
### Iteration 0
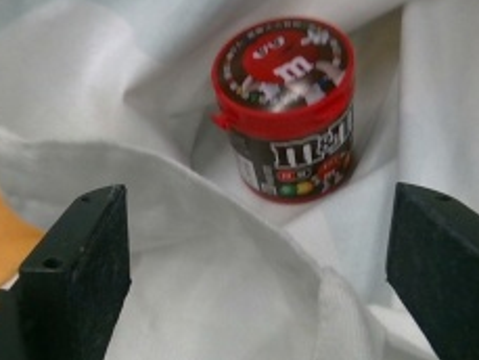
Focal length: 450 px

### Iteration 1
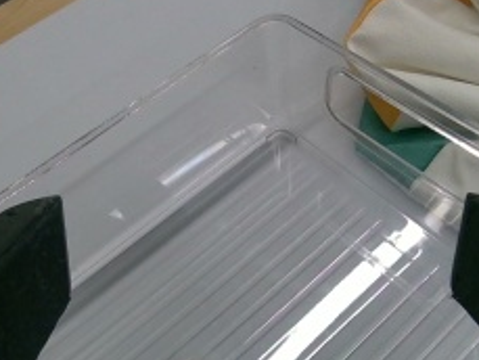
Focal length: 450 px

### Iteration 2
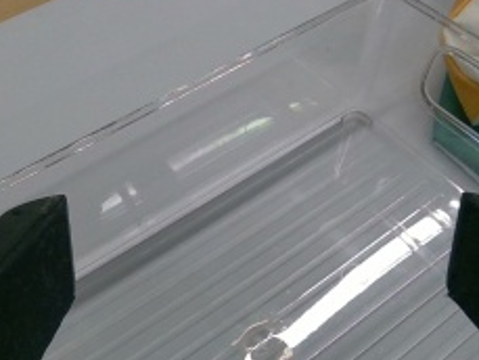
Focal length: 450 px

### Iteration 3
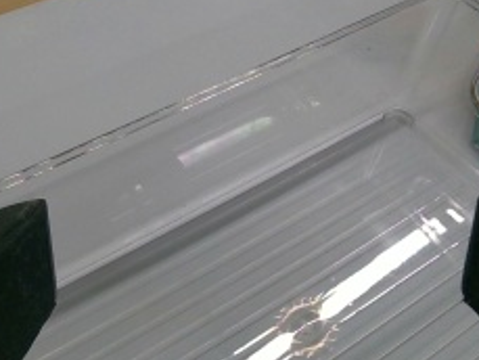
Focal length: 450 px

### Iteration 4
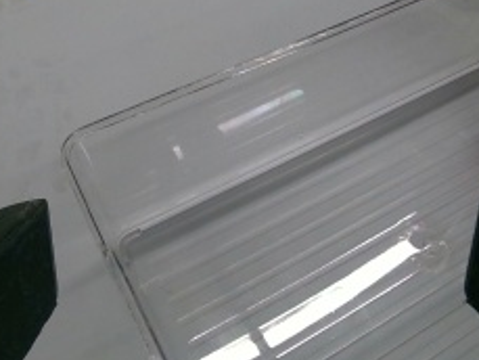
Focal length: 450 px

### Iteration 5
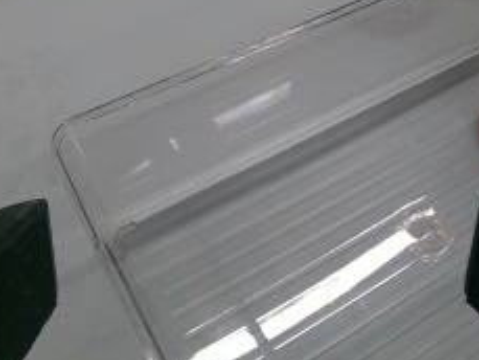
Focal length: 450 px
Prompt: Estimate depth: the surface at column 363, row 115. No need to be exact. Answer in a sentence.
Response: Relative to the camera, the surface at column 363, row 115 sits at a depth of 0.25 m.

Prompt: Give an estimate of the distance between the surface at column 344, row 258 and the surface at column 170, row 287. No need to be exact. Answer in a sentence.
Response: The vector from the surface at column 344, row 258 to the surface at column 170, row 287 has a length of 0.08 m.

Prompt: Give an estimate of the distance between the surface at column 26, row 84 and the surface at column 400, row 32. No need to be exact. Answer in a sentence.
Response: The surface at column 26, row 84 and the surface at column 400, row 32 sit about 0.23 m from each other.

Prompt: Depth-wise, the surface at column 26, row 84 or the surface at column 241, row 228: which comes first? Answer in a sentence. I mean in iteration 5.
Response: Measured from the camera, the closer of the surface at column 26, row 84 and the surface at column 241, row 228 is the surface at column 241, row 228.

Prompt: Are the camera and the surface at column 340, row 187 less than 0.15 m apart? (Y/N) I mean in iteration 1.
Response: N

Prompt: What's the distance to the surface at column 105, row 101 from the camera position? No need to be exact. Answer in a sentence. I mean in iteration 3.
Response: The z-distance from the camera to the surface at column 105, row 101 is 0.27 m.

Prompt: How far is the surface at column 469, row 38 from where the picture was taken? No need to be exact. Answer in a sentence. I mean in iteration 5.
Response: The distance between the camera and the surface at column 469, row 38 comes out to 0.28 m.

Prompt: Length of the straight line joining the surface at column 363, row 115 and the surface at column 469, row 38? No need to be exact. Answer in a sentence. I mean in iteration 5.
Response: The vector from the surface at column 363, row 115 to the surface at column 469, row 38 has a length of 0.10 m.

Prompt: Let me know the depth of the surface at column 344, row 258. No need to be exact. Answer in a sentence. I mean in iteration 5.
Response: The surface at column 344, row 258 sits 0.20 m from the camera.

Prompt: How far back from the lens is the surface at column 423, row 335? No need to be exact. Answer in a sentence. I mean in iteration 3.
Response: The picture puts the surface at column 423, row 335 at a depth of 0.20 m.

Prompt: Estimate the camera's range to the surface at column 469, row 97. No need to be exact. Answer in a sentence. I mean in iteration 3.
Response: The camera is separated from the surface at column 469, row 97 by 0.28 m.

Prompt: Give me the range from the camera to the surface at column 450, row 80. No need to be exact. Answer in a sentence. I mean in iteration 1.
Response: As far as I can tell, the surface at column 450, row 80 is 0.21 m from the camera.

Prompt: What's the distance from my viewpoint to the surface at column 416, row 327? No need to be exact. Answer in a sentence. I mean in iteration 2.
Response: The distance from the camera to the surface at column 416, row 327 is 0.19 m.

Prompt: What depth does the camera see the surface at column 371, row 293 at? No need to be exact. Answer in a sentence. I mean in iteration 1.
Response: The surface at column 371, row 293 lies at roughly 0.21 m from the camera.

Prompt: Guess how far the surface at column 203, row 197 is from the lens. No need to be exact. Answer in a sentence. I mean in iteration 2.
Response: The distance from the camera to the surface at column 203, row 197 is 0.23 m.

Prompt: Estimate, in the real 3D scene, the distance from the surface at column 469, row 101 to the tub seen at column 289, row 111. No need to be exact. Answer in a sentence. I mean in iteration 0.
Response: The Euclidean distance from the surface at column 469, row 101 to the tub seen at column 289, row 111 measures 0.10 m.

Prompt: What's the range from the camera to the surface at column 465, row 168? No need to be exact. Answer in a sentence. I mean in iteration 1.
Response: The distance between the lens and the surface at column 465, row 168 is 0.21 m.

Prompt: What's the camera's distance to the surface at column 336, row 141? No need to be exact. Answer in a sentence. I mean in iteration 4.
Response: The z-distance from the camera to the surface at column 336, row 141 is 0.25 m.

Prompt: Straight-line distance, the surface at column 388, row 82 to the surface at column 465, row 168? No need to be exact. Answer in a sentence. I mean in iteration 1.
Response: The vector from the surface at column 388, row 82 to the surface at column 465, row 168 has a length of 0.05 m.

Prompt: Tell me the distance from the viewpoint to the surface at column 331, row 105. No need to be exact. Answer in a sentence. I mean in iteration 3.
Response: The surface at column 331, row 105 has a depth from the camera of 0.27 m.

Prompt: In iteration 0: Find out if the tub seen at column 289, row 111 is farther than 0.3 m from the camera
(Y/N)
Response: N

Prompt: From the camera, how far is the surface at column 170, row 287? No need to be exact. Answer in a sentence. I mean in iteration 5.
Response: The distance between the camera and the surface at column 170, row 287 comes out to 0.19 m.

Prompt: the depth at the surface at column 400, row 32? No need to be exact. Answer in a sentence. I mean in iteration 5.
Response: Seen from the camera, the surface at column 400, row 32 lies at a depth of 0.29 m.

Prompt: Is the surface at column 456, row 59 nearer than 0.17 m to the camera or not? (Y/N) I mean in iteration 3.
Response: N

